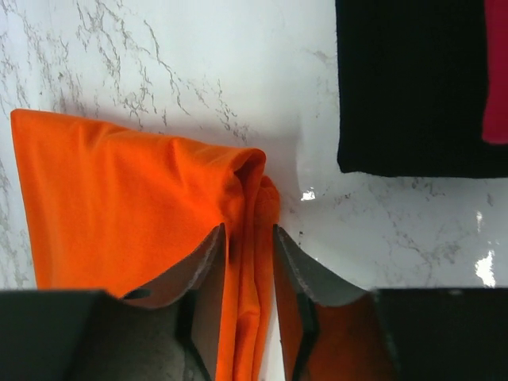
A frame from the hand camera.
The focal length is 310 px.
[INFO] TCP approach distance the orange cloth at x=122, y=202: 3.8 cm
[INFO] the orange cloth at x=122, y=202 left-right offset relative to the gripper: left: 7.8 cm
